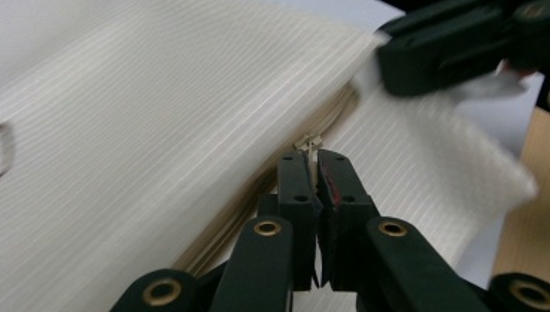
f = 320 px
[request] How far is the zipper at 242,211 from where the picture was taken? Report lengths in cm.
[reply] 11.4 centimeters
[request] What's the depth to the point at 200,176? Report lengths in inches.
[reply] 4.2 inches
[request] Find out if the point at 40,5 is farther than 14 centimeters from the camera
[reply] Yes
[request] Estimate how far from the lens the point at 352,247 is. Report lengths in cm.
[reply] 7.5 centimeters
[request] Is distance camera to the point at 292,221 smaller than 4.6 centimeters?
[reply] No
